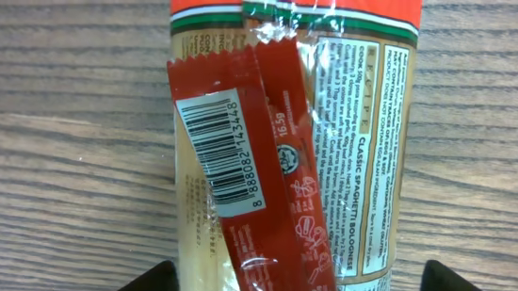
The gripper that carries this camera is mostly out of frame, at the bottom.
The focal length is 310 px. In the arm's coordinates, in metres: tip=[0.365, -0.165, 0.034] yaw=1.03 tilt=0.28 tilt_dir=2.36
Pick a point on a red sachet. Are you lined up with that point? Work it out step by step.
Red sachet: pixel (276, 246)
Where the gripper would land: (292, 278)
Offset right in the picture ≈ -0.005 m
Offset up in the picture ≈ 0.012 m
Picture right, in the arm's axes = (cos(yaw), sin(yaw)) = (cos(1.03), sin(1.03)) = (0.515, 0.857)
Picture up, in the arm's axes = (-sin(yaw), cos(yaw)) = (-0.857, 0.515)
Move = offset right × picture right + offset up × picture up = -0.005 × (0.515, 0.857) + 0.012 × (-0.857, 0.515) = (-0.013, 0.002) m
Goal = tip + move = (0.365, -0.165) + (-0.013, 0.002) = (0.352, -0.163) m
Length of the move = √((-0.013)² + 0.002²) = 0.013 m
Lined up (within 0.02 m)? 0.013 < 0.02, so yes
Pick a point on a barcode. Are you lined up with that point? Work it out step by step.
Barcode: pixel (214, 152)
Where the gripper would land: (292, 278)
Offset right in the picture ≈ -0.021 m
Offset up in the picture ≈ 0.040 m
Picture right, in the arm's axes = (cos(yaw), sin(yaw)) = (cos(1.03), sin(1.03)) = (0.515, 0.857)
Picture up, in the arm's axes = (-sin(yaw), cos(yaw)) = (-0.857, 0.515)
Move = offset right × picture right + offset up × picture up = -0.021 × (0.515, 0.857) + 0.040 × (-0.857, 0.515) = (-0.045, 0.003) m
Goal = tip + move = (0.365, -0.165) + (-0.045, 0.003) = (0.320, -0.162) m
Length of the move = √((-0.045)² + 0.003²) = 0.045 m
Lined up (within 0.02 m)? 0.045 ≥ 0.02, so no
